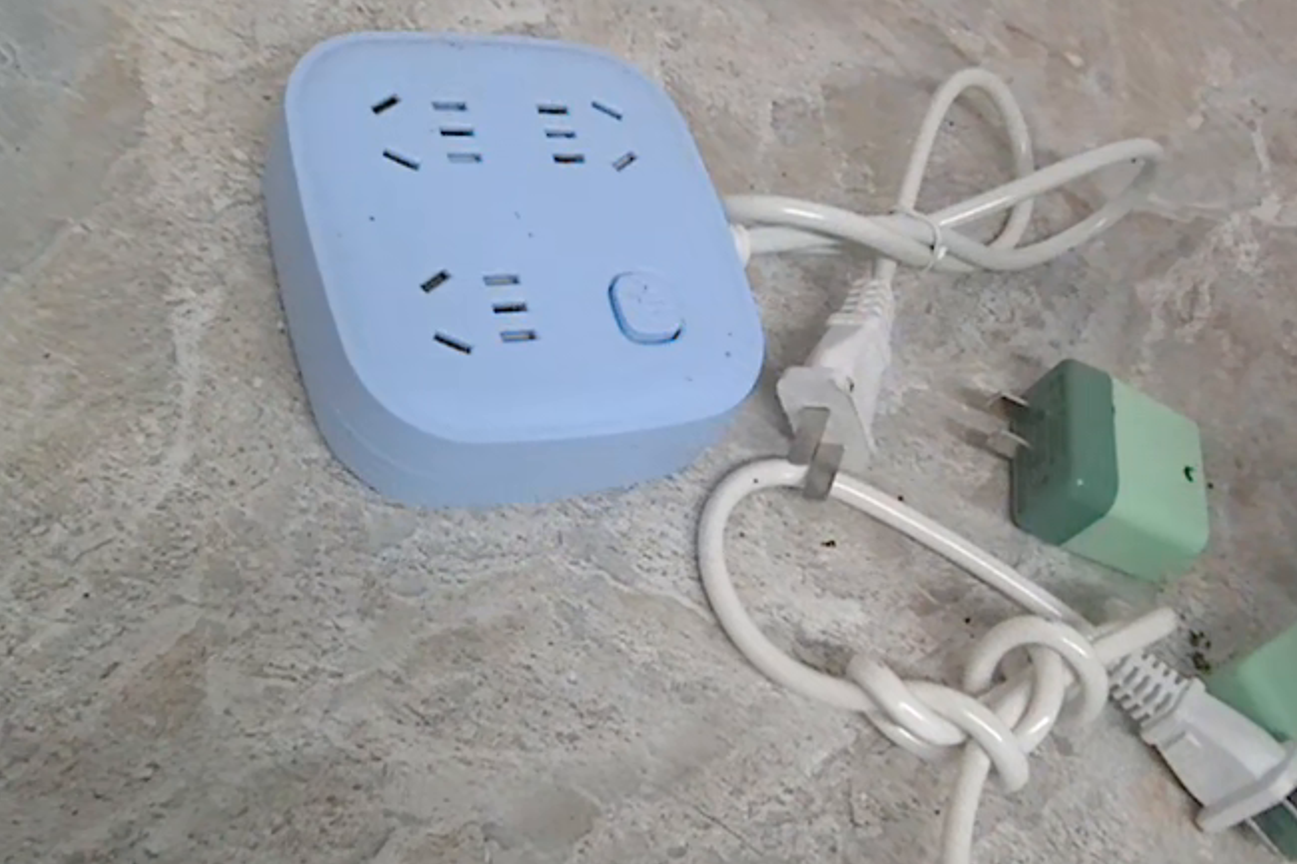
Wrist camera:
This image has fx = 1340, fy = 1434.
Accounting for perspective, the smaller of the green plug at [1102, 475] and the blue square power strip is the green plug.
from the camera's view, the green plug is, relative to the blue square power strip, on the right.
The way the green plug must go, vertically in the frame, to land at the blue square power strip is up.
